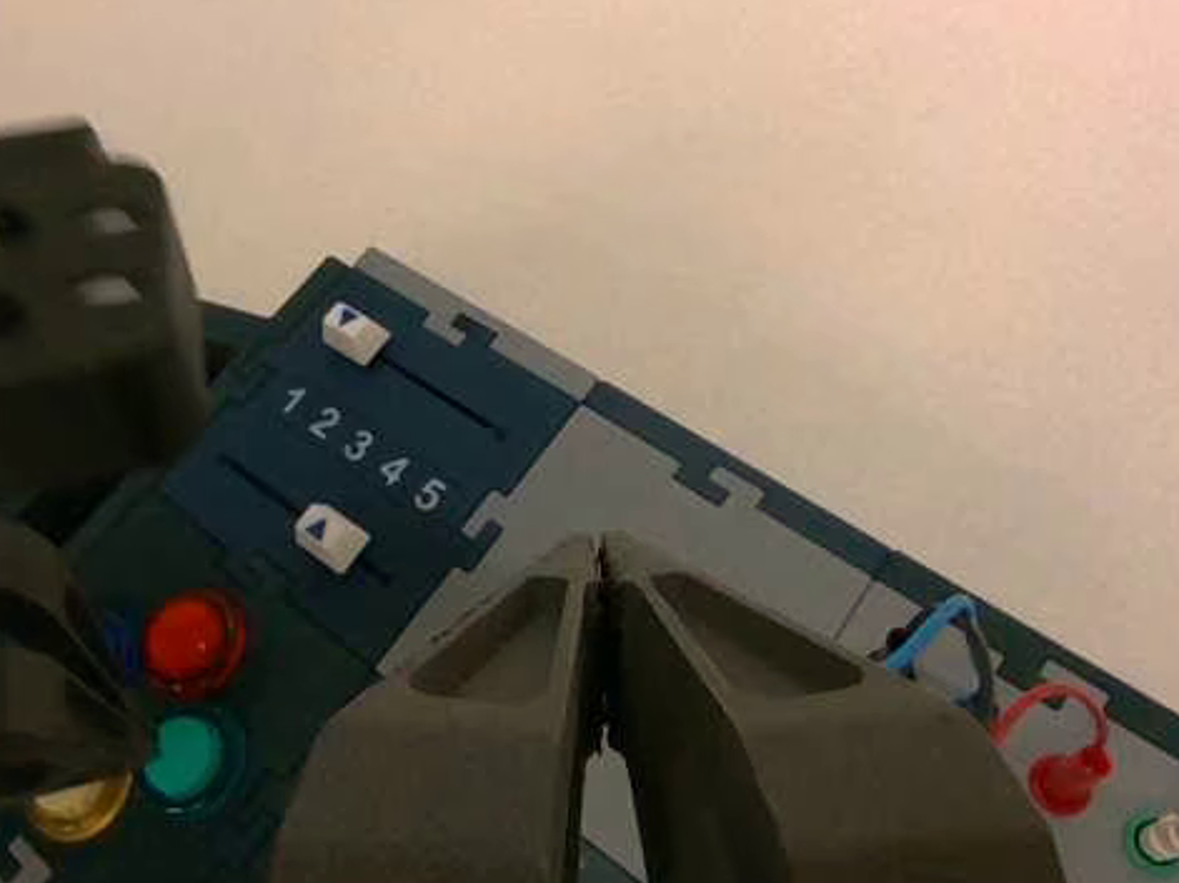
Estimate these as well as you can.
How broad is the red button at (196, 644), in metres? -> 0.030 m
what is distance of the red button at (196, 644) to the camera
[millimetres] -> 303 mm
